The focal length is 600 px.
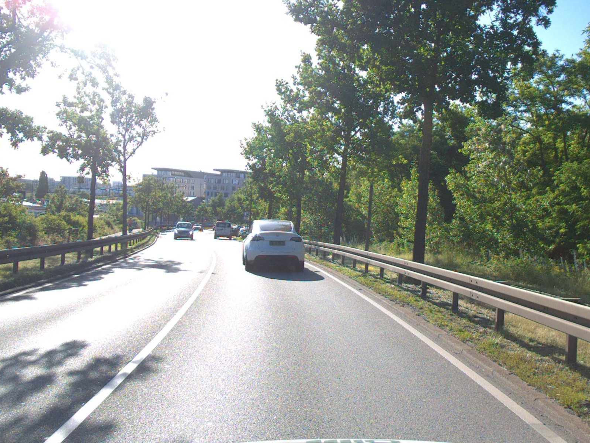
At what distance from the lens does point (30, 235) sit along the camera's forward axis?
1073 inches

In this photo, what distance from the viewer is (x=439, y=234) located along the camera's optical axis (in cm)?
2988

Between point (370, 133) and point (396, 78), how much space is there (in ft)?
32.0

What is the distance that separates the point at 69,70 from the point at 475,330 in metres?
13.0

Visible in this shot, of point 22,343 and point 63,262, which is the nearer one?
point 22,343

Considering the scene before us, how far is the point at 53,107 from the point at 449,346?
2159 centimetres

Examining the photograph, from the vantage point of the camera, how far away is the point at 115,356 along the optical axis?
696cm

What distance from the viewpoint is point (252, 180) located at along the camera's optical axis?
2008 inches

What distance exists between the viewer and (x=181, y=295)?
1266cm

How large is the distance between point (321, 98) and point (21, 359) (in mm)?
21428

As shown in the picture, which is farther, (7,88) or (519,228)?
(519,228)

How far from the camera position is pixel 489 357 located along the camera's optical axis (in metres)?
6.50

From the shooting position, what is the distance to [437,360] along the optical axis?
667 centimetres

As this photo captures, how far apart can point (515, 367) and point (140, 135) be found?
111 ft

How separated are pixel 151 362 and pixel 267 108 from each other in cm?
3387

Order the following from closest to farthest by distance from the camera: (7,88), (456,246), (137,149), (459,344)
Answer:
(459,344), (7,88), (456,246), (137,149)

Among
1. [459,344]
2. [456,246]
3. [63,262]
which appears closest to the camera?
[459,344]

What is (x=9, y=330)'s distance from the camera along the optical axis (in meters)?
8.38

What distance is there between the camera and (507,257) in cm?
2386

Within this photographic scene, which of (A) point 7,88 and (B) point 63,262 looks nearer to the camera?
(A) point 7,88

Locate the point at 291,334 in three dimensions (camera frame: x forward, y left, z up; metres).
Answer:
(8.22, 0.05, -1.48)

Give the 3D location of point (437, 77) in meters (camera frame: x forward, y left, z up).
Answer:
(14.85, -3.59, 3.45)

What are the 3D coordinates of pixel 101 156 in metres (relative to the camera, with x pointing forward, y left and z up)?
(26.52, 8.45, 2.70)
